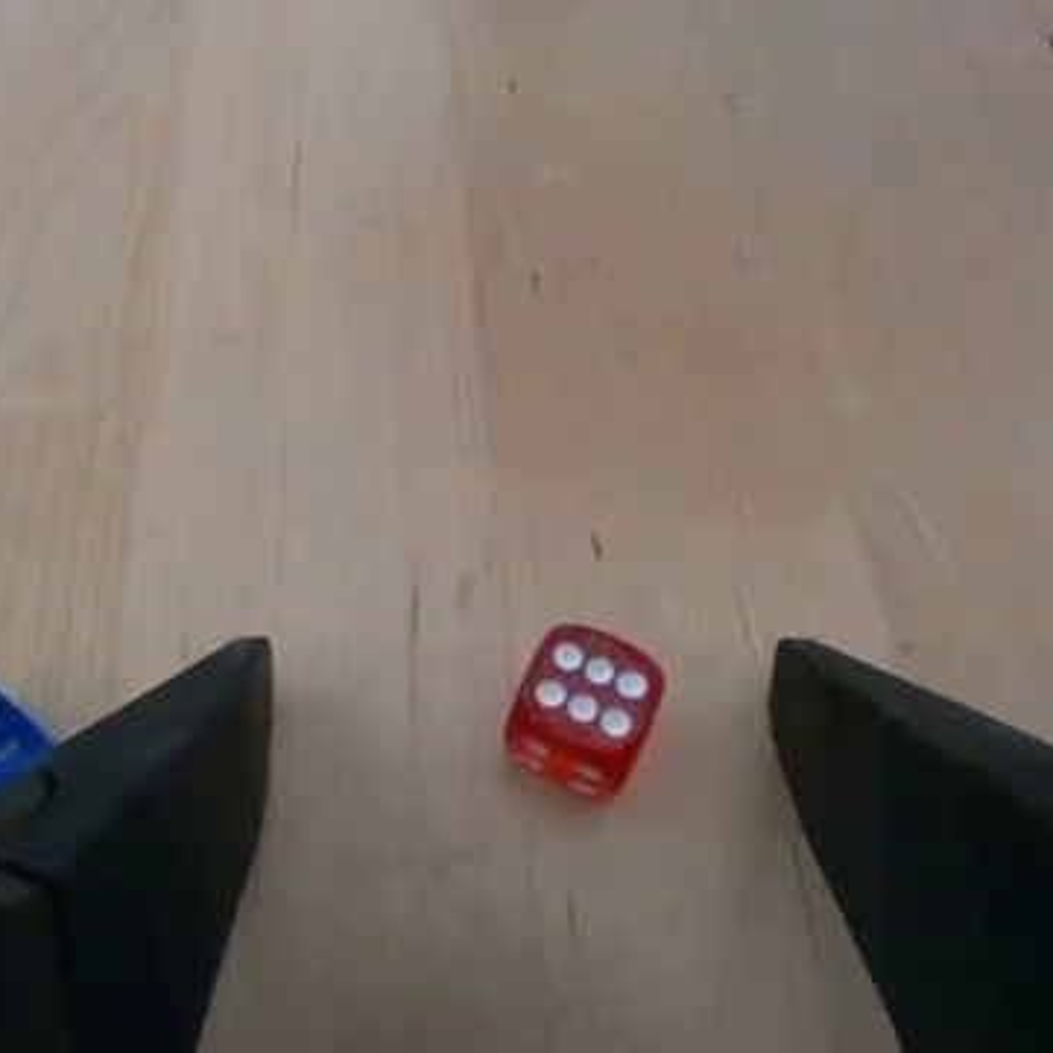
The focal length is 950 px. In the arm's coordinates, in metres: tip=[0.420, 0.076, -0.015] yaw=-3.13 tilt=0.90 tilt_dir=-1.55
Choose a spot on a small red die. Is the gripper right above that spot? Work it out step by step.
Small red die: at (580, 706)
Where the gripper would land: (538, 680)
Offset right in the image ≈ 0.003 m
Offset up in the image ≈ -0.008 m
Image right, in the arm's axes = (cos(yaw), sin(yaw)) = (cos(-3.13), sin(-3.13)) = (-1.000, -0.012)
Image up, in the arm's axes = (-sin(yaw), cos(yaw)) = (0.012, -1.000)
Move = offset right × image right + offset up × image up = 0.003 × (-1.000, -0.012) + (-0.008) × (0.012, -1.000) = (-0.003, 0.008) m
Goal = tip + move = (0.420, 0.076) + (-0.003, 0.008) = (0.417, 0.084) m
Distance to move = √((-0.003)² + 0.008²) = 0.009 m
Lined up (within 0.02 m)? 0.009 < 0.02, so yes
